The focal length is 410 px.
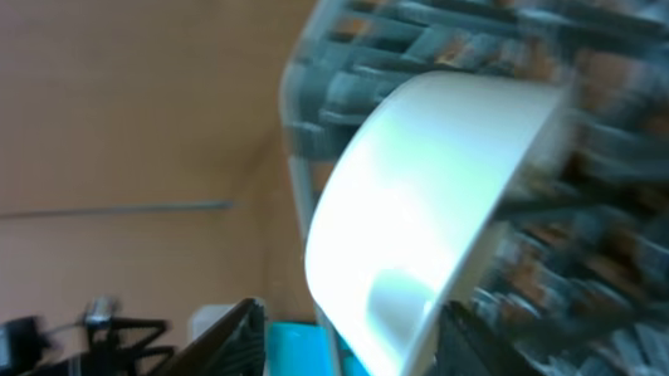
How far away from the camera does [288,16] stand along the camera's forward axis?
43.8cm

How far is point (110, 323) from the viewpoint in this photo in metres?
0.580

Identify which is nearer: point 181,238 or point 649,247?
point 649,247

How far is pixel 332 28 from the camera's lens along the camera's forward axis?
0.283 m

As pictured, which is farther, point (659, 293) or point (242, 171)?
point (242, 171)

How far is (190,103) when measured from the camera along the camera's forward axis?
0.576 meters

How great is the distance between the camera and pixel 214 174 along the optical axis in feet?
2.813

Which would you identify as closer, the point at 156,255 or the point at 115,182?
the point at 115,182

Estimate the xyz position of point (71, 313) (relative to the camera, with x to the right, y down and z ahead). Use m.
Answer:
(-0.636, 0.303, 1.015)

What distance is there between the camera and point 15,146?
602mm

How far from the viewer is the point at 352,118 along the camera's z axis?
0.362 metres

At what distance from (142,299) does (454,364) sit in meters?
1.152

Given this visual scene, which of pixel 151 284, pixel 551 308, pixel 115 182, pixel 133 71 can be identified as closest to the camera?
pixel 551 308

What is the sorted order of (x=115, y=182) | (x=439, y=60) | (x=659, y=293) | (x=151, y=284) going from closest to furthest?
1. (x=659, y=293)
2. (x=439, y=60)
3. (x=115, y=182)
4. (x=151, y=284)

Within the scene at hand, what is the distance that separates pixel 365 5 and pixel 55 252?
3.598ft

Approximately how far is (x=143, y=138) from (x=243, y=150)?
0.175m

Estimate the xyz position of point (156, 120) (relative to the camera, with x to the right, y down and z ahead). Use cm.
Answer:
(-26.0, -10.0, 60.3)

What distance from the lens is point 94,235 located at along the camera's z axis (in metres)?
1.087

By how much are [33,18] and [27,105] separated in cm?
17.0

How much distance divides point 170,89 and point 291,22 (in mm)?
195

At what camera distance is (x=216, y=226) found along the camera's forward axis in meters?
1.120

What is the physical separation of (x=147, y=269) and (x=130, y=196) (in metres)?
0.285

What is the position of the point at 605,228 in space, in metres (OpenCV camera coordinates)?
(0.134, 0.020, 0.196)
